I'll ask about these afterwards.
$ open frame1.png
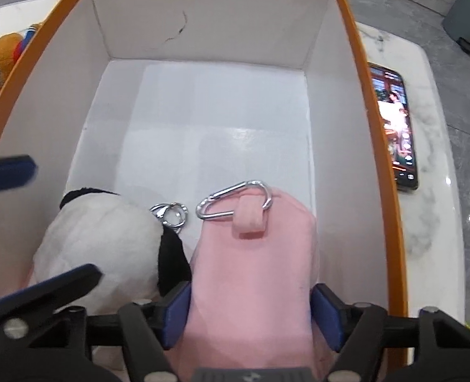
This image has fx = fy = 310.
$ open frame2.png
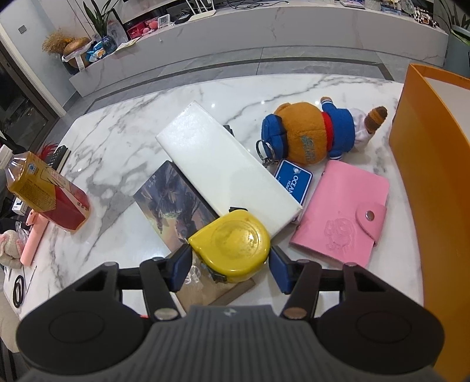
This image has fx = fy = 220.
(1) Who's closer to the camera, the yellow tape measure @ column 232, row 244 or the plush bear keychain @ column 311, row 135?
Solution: the yellow tape measure
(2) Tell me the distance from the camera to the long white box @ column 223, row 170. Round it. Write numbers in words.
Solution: eight inches
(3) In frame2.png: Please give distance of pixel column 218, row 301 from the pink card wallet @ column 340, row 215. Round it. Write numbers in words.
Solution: five inches
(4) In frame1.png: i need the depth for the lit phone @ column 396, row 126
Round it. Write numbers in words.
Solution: eleven inches
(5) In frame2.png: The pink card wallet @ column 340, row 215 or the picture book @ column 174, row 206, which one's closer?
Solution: the pink card wallet
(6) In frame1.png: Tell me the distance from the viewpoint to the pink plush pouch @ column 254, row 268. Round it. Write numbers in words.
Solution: five inches
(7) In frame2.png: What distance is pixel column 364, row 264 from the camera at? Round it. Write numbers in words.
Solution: six inches
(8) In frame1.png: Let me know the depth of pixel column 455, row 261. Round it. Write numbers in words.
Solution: nine inches
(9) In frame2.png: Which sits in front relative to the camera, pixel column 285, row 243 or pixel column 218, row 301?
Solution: pixel column 218, row 301
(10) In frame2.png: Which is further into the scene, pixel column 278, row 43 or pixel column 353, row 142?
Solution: pixel column 278, row 43
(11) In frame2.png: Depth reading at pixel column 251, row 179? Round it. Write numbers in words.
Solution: seven inches
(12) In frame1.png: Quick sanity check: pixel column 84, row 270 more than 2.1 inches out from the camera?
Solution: yes
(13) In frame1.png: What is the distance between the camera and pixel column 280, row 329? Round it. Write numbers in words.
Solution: four inches
